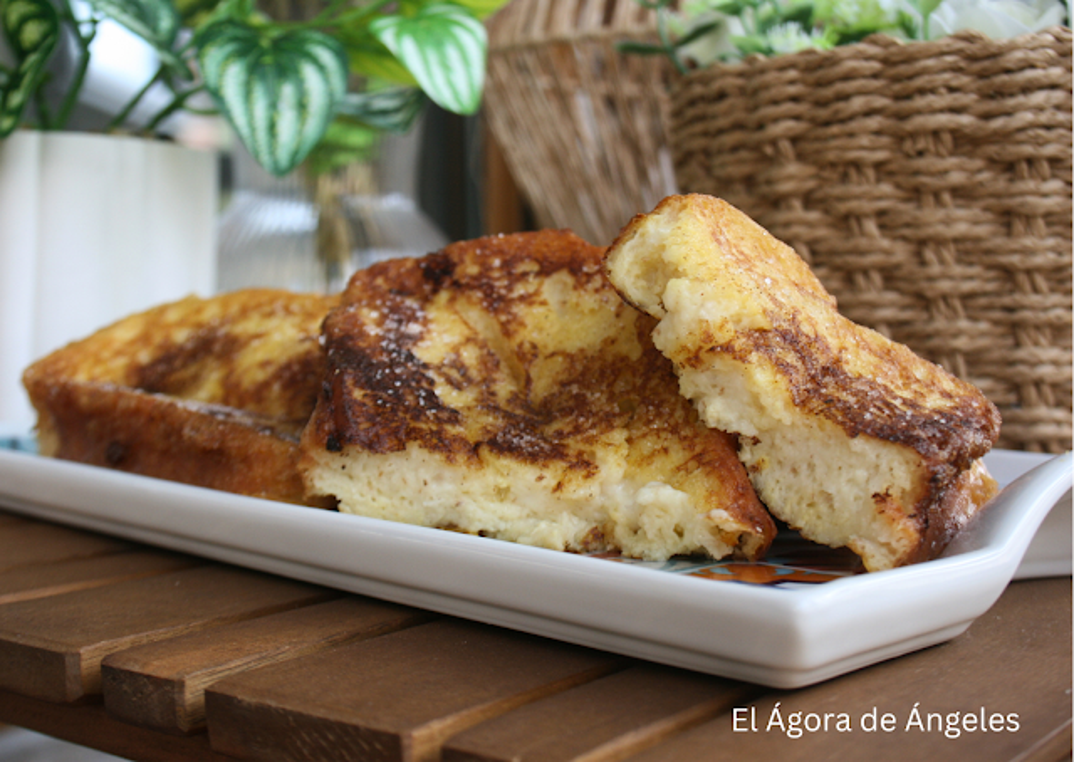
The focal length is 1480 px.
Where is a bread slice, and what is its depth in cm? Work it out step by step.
Position in the image: (521, 410)
Edge pixels: (326, 333), (772, 524)
Span in pixels = sqrt((772 - 326)**2 + (524 - 333)**2) = 485 px
Actual span ~ 10.2 cm
Depth = focal length * actual span / span in pixels = 1480 * 10.2 / 485 = 31.1 cm
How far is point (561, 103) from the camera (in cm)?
52.8
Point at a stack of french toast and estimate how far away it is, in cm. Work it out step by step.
Position in the image: (547, 396)
Edge pixels: (24, 376), (997, 417)
Span in pixels = sqrt((997 - 24)**2 + (417 - 376)**2) = 974 px
Actual span ~ 20.3 cm
Depth = focal length * actual span / span in pixels = 1480 * 20.3 / 974 = 30.8 cm
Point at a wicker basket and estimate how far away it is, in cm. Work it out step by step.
Position in the image: (913, 197)
Edge pixels: (749, 59), (1071, 358)
Span in pixels = sqrt((1071 - 749)**2 + (358 - 59)**2) = 439 px
Actual span ~ 11.6 cm
Depth = focal length * actual span / span in pixels = 1480 * 11.6 / 439 = 39.1 cm
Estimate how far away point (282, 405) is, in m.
0.37
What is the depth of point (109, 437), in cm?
36.5
